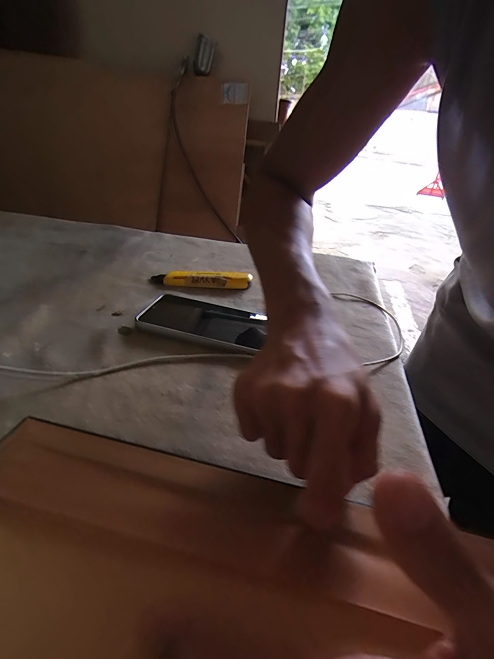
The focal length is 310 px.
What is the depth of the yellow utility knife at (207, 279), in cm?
45.0
